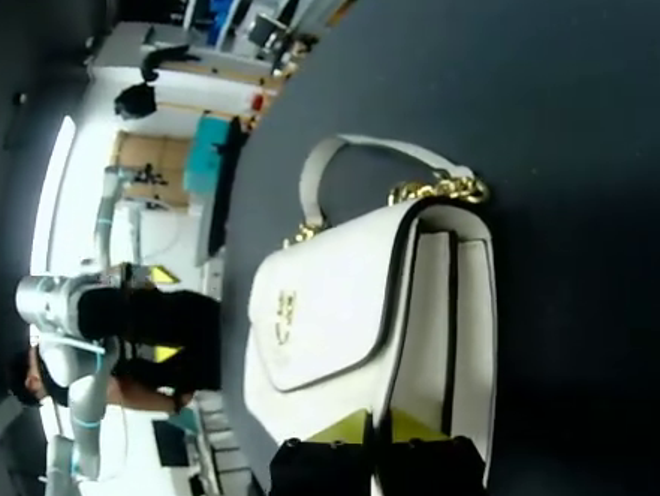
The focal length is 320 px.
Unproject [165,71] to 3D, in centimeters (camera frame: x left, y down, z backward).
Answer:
(175.4, -185.7, -260.4)

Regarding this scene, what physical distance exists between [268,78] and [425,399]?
12.016ft

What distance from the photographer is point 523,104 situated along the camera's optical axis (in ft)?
0.377

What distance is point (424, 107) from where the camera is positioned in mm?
179

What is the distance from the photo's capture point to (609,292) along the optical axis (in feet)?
0.243

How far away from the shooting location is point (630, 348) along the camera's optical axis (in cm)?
6.3

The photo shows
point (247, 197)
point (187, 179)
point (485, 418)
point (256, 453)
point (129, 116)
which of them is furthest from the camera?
point (129, 116)

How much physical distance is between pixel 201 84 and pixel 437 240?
358.2 cm

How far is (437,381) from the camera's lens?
10.6 cm

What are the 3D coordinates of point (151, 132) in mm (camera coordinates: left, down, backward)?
(1930, -1270, -2867)

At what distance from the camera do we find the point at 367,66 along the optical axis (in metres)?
0.256

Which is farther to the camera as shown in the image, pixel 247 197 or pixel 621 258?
pixel 247 197

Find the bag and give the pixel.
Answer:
(361, 306)

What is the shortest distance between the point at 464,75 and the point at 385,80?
8.8cm

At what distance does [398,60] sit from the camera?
0.699 feet

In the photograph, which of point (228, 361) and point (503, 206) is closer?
point (503, 206)

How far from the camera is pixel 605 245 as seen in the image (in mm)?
78

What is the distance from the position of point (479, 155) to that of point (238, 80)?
3.536 meters
